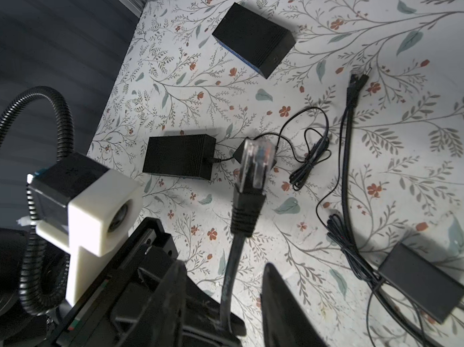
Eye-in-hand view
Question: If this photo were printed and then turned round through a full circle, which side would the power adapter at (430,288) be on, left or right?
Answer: Right

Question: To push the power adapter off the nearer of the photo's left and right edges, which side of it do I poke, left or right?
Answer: Left

